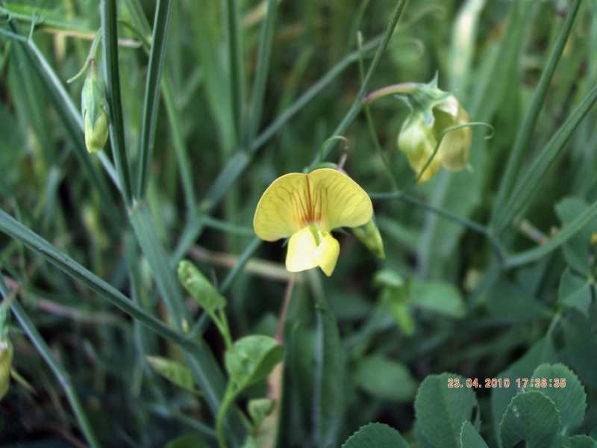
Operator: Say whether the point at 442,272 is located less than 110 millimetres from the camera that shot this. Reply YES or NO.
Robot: NO.
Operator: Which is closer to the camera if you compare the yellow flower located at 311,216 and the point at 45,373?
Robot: yellow flower located at 311,216
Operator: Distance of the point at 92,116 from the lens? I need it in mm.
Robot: 118
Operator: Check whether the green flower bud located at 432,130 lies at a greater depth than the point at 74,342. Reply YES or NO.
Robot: NO.
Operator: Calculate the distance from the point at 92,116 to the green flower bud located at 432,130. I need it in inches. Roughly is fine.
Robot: 2
